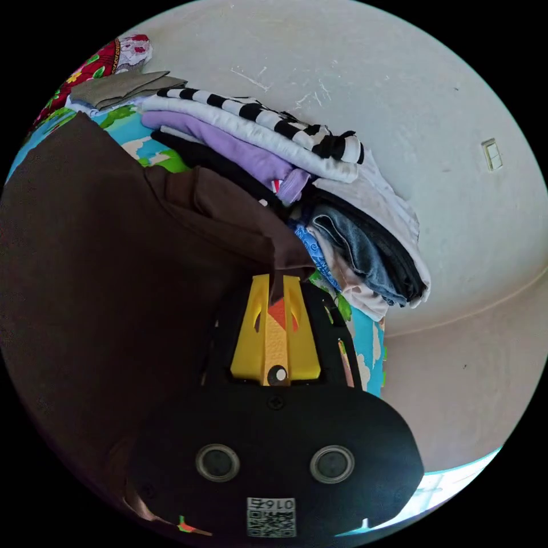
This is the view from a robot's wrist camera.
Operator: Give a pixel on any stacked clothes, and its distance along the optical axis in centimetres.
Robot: (318, 188), 21.4 cm
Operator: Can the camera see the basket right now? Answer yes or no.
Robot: No.
